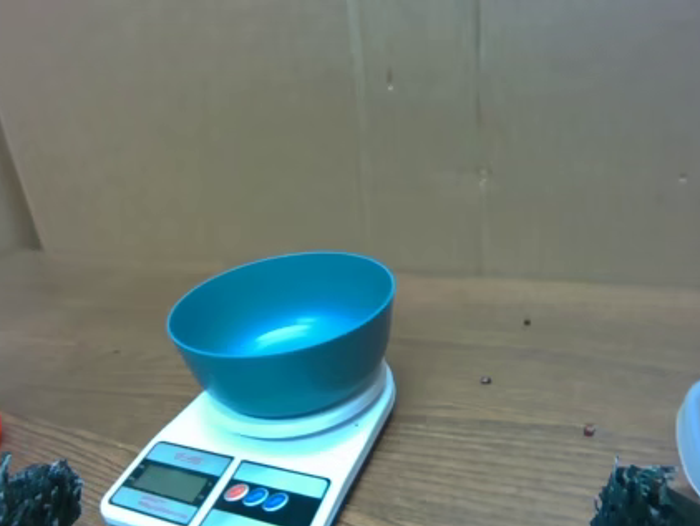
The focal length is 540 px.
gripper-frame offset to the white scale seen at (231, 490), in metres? 0.07 metres to the left, then 0.18 metres down, then 0.19 metres forward.
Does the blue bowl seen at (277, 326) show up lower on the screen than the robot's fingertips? No.
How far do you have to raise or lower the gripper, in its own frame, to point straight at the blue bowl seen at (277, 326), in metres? 0.15 metres down.
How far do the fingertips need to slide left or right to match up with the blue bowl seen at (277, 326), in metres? 0.06 metres to the left.
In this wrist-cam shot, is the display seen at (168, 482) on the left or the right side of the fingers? Left.
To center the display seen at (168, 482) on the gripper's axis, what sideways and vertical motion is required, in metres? 0.12 metres to the left, then 0.19 metres down.
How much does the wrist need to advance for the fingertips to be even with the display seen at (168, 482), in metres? 0.20 metres.
